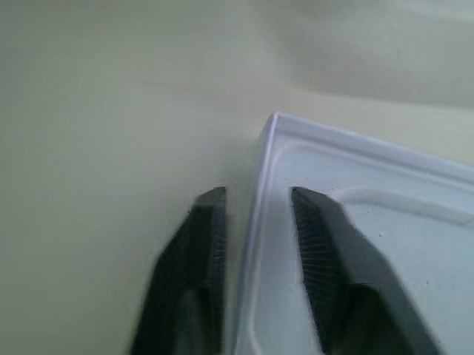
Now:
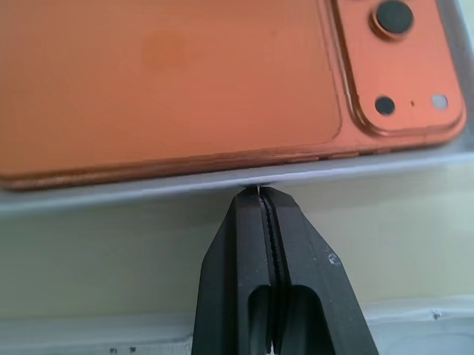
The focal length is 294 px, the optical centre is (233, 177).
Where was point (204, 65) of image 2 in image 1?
out of view
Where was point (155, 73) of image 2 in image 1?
out of view
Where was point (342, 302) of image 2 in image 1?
on the gripper
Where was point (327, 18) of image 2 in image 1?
out of view
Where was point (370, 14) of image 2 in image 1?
out of view
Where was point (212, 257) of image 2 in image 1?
on the gripper
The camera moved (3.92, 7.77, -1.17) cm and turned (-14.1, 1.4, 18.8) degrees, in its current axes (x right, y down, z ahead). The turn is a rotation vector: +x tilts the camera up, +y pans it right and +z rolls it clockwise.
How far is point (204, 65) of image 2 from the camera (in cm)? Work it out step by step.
In image 1: out of view, so can't triangulate
Estimated depth ~ 9.1 cm
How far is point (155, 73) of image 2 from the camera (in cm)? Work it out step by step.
In image 1: out of view, so can't triangulate
Estimated depth ~ 8.8 cm
